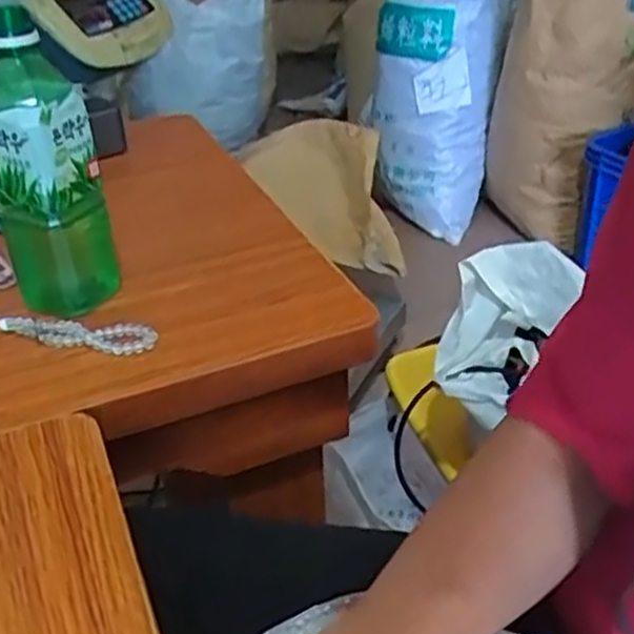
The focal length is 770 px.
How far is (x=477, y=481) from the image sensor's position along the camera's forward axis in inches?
14.14

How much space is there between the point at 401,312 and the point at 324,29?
1.586m

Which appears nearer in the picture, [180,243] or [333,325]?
[333,325]

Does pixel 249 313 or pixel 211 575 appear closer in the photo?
pixel 211 575

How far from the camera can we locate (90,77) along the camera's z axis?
3.477 feet

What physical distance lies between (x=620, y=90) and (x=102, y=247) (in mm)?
1267

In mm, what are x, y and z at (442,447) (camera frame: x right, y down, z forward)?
(134, 139, 830)

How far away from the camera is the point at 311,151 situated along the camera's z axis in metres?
1.344

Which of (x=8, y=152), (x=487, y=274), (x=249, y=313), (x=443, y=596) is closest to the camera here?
(x=443, y=596)

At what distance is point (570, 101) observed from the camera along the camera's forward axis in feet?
4.846

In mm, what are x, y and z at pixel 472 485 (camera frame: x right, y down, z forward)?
(72, 78, 359)

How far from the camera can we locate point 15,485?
0.411 meters

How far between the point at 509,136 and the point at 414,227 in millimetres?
294

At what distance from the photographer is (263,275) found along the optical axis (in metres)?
0.588

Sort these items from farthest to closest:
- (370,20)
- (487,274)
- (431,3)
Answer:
(370,20), (431,3), (487,274)

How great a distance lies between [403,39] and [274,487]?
3.971ft

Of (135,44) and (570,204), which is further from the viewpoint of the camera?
(570,204)

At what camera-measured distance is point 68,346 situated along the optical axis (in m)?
0.512

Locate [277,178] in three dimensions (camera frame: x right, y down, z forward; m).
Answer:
(-0.073, -0.253, 1.402)

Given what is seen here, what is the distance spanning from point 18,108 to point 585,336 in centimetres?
35.4

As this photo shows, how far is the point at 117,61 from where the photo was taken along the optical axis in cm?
110.6

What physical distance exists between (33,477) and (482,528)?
9.34 inches

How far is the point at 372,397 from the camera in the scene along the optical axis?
0.992 metres
